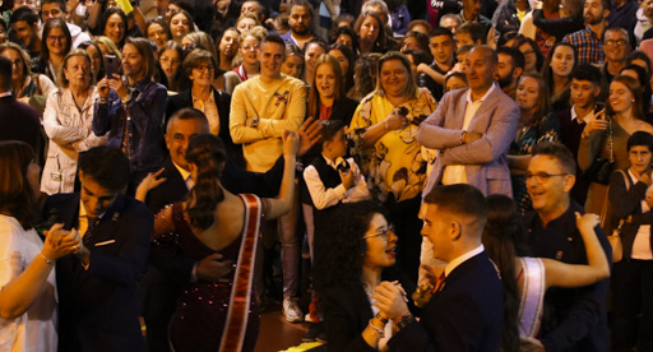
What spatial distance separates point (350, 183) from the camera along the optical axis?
25.4ft

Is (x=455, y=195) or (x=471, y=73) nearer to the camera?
(x=455, y=195)

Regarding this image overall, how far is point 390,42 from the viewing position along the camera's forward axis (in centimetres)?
1086

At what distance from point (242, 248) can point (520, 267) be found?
53.1 inches

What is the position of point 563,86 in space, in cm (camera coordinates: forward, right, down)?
(954, 176, -67)

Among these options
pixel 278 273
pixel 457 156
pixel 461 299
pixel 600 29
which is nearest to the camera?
pixel 461 299

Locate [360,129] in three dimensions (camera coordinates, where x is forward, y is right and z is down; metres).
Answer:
(8.59, 0.23, -0.31)

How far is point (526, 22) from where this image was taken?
1208 centimetres

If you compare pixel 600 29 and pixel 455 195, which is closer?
pixel 455 195

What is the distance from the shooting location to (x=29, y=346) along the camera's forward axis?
520 centimetres

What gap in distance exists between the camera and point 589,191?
27.3ft

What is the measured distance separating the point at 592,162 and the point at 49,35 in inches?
161

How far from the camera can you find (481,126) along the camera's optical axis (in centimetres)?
777

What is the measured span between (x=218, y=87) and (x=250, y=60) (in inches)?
12.6

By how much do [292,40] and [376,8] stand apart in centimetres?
87

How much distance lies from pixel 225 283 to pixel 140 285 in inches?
22.8

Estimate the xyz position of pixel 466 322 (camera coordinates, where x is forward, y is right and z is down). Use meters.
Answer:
(4.64, 0.51, 0.53)

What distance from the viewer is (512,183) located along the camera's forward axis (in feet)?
27.0

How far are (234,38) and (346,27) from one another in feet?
2.92

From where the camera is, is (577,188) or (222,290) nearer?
(222,290)

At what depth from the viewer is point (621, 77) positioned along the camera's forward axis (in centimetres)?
826

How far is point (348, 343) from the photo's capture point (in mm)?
4808

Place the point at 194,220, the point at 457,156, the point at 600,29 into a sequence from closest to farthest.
the point at 194,220, the point at 457,156, the point at 600,29
